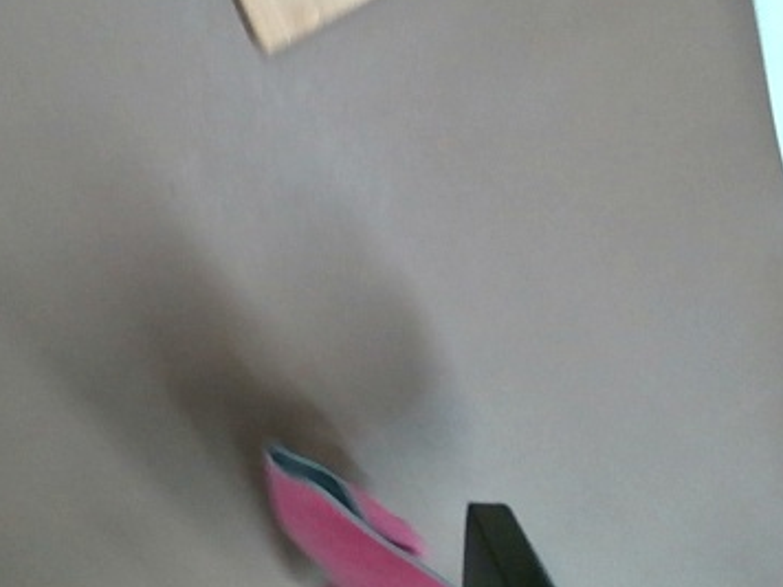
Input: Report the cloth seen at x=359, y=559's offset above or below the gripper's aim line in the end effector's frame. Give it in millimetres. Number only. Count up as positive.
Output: -193
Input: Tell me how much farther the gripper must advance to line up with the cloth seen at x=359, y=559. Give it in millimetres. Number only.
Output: 384
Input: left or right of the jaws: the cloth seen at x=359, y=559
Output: right
